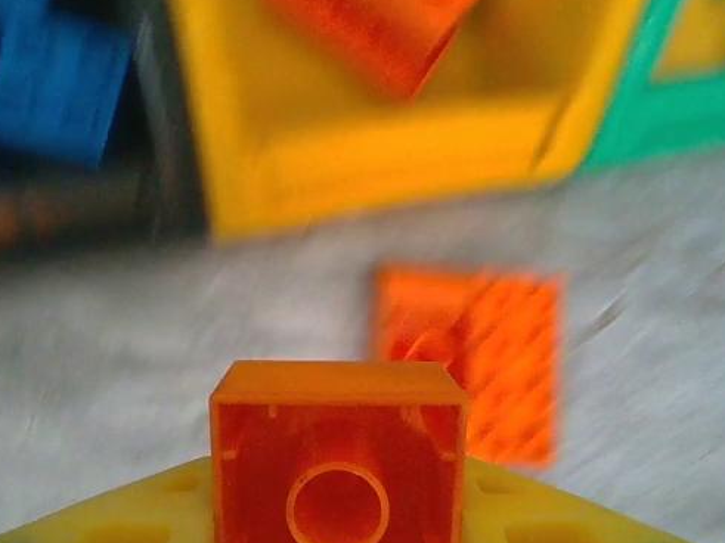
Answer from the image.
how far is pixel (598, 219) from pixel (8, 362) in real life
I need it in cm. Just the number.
22

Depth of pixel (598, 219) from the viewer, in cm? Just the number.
23

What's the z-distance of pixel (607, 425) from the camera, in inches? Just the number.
9

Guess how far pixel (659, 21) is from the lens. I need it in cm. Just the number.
16

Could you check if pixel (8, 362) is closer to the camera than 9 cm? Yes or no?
no

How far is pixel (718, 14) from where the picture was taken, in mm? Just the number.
224

